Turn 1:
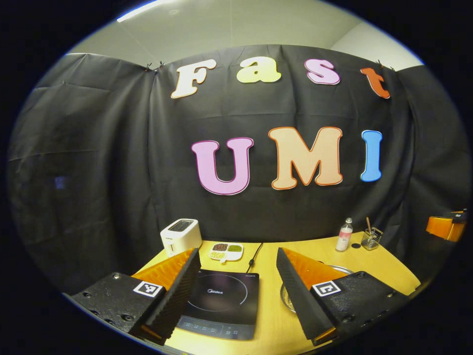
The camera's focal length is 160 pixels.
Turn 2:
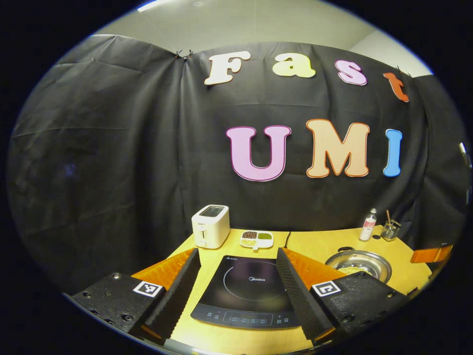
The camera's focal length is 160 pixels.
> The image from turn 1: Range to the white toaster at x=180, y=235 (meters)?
0.577
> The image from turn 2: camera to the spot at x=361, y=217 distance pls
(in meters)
0.624
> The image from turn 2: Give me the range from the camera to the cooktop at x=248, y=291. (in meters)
0.319
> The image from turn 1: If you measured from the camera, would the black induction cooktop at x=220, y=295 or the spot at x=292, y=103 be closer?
black induction cooktop at x=220, y=295
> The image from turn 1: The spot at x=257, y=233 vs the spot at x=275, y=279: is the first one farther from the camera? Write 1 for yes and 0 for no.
1
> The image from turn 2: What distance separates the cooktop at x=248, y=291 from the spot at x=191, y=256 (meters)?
0.342
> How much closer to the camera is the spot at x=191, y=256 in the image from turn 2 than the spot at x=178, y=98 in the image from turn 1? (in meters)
0.595
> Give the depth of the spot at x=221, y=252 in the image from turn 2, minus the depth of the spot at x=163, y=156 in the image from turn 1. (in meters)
-0.177
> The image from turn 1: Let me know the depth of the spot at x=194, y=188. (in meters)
0.749
